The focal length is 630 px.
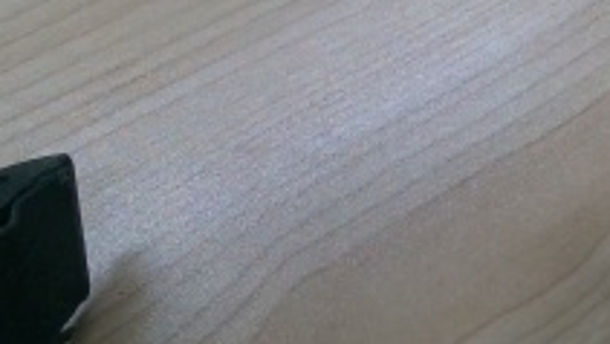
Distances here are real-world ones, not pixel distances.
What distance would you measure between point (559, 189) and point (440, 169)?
21mm

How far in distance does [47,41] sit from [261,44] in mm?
42

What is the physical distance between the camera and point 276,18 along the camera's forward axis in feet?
0.41

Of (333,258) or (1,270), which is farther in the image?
(333,258)

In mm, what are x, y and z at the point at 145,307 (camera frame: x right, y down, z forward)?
(-25, 21, 101)

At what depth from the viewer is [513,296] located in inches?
4.02

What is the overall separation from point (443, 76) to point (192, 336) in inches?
2.58

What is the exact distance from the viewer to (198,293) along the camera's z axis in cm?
10.2

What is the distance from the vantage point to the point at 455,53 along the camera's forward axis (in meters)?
0.12

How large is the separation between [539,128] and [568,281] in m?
0.03

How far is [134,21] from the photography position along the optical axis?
0.409ft

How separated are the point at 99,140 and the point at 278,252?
39 mm

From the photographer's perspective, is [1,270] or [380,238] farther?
[380,238]

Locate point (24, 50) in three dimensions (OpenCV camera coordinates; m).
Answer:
(-0.054, -0.023, 0.122)

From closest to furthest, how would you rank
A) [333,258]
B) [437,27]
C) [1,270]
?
[1,270], [333,258], [437,27]

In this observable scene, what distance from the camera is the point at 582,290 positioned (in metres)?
0.10

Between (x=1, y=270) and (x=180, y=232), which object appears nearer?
(x=1, y=270)

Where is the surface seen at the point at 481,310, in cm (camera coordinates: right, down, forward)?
(2.8, 2.2, 10.1)

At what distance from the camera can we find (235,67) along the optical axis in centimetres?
12.0

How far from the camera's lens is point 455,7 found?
5.01 inches

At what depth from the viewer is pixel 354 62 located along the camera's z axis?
0.12m

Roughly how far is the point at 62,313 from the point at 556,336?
2.89 inches

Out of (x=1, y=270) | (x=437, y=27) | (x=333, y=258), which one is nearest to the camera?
(x=1, y=270)
